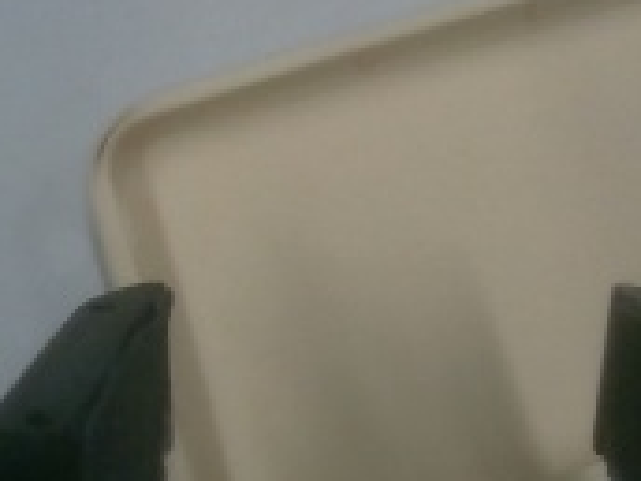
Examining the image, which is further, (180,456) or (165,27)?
(165,27)

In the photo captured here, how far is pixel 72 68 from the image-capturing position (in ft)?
0.50

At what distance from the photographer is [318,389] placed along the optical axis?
0.450ft

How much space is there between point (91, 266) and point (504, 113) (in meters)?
0.08

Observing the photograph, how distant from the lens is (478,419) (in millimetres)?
136

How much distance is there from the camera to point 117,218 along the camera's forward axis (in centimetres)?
14.4

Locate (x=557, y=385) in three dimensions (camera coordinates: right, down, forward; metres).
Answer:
(0.040, 0.025, 0.137)

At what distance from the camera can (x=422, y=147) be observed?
0.483 ft

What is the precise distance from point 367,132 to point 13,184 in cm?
6.5

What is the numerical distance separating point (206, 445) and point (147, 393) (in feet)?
0.18

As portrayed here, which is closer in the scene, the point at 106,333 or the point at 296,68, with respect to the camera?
the point at 106,333

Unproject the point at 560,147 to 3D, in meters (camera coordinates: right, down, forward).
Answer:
(0.043, -0.017, 0.147)

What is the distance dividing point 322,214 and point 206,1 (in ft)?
0.16

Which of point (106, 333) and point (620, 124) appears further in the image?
point (620, 124)

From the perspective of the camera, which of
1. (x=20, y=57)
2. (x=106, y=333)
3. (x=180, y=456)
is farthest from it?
(x=20, y=57)

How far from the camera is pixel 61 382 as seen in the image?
0.238 ft

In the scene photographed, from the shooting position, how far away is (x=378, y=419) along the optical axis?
136 millimetres

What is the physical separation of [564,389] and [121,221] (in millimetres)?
82

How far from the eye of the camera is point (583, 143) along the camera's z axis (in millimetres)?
147

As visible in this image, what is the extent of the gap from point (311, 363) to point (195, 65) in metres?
0.06

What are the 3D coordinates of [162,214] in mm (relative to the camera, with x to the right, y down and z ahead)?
(-28, -5, 145)

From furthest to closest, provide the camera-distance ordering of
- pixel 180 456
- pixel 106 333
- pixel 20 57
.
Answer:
pixel 20 57
pixel 180 456
pixel 106 333

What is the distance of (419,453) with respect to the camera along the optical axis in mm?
134
